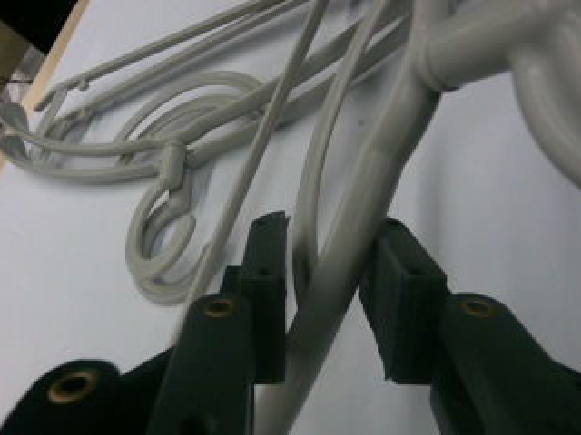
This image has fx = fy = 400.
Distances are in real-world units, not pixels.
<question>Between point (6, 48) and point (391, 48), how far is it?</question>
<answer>Approximately 170.8 centimeters</answer>
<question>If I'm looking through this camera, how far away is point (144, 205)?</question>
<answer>Approximately 23.7 centimeters</answer>
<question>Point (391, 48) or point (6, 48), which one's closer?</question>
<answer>Point (391, 48)</answer>
